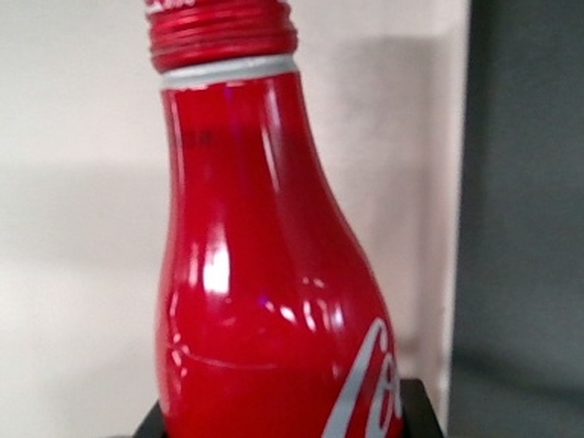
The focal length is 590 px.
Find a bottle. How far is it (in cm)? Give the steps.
Position in the image: (276, 344)
Edge pixels: (163, 268), (363, 255)
Size in pixels = sqrt((363 - 163)^2 + (268 - 255)^2) = 200 px
Actual size ≈ 3.9 cm
Distance from the camera = focal length * actual size / size in pixels = 590 * 3.9 / 200 = 11.5 cm
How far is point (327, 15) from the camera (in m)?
0.171
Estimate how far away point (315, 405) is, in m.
0.109
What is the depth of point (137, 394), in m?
0.197
